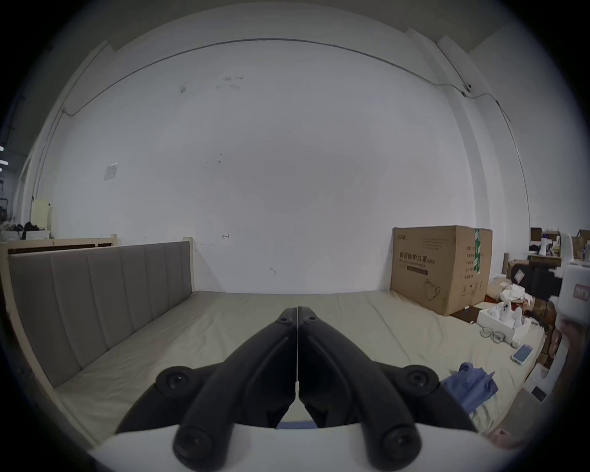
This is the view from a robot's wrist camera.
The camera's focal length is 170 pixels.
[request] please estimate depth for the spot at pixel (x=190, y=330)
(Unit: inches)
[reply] 22.8 in
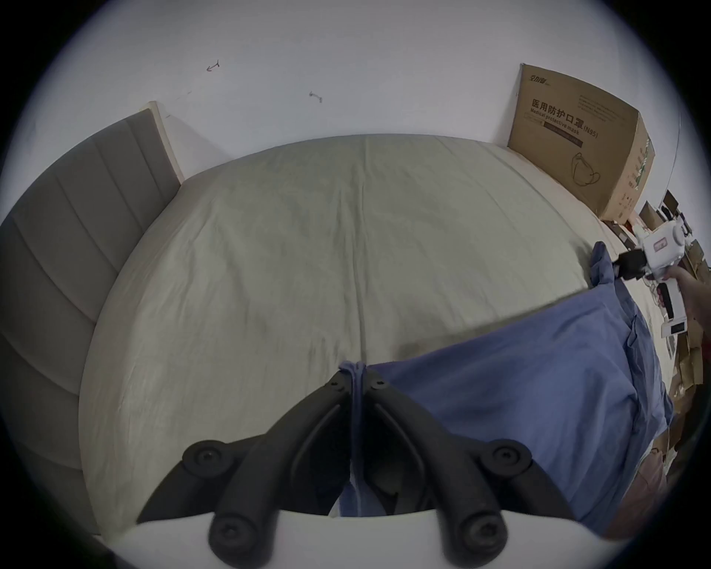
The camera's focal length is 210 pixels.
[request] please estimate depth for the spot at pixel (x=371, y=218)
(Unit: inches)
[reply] 11.9 in
